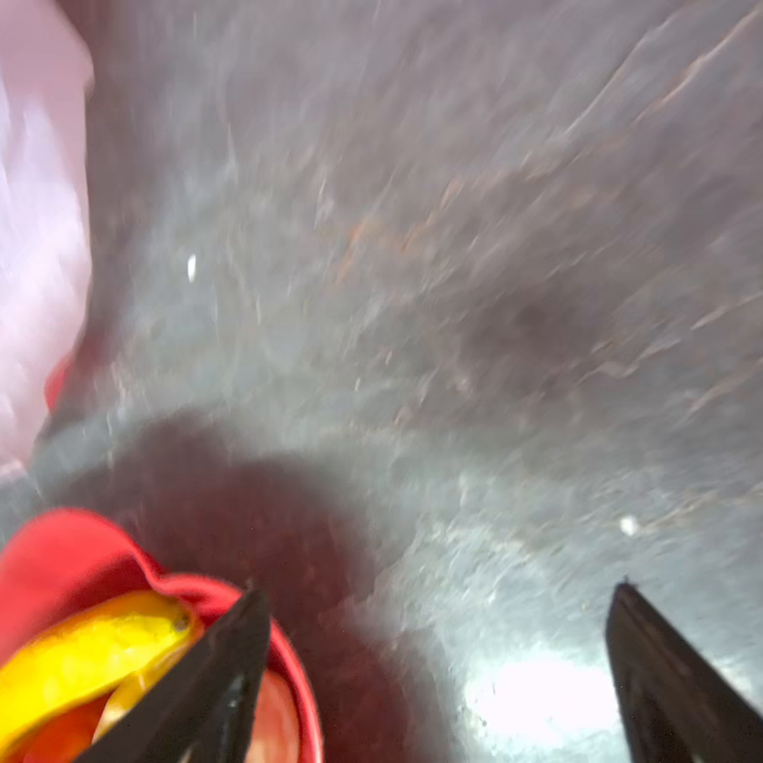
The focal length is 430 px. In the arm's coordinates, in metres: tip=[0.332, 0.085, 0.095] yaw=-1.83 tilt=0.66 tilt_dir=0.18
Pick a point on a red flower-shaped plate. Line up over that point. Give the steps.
Red flower-shaped plate: pixel (68, 563)
Going straight down, the gripper lands at: (492, 531)
Offset right in the image ~ -0.170 m
Offset up in the image ~ -0.014 m
Image right, in the arm's axes = (cos(yaw), sin(yaw)) = (cos(-1.83), sin(-1.83)) = (-0.256, -0.967)
Image up, in the arm's axes = (-sin(yaw), cos(yaw)) = (0.967, -0.256)
Move = offset right * image right + offset up * image up = -0.170 * (-0.256, -0.967) + (-0.014) * (0.967, -0.256) = (0.030, 0.168) m
Goal = tip + move = (0.332, 0.085) + (0.030, 0.168) = (0.362, 0.253) m
Distance to move = sqrt(0.030**2 + 0.168**2) = 0.171 m
Lined up before the move (within 0.02 m)? 0.171 >= 0.02, so no
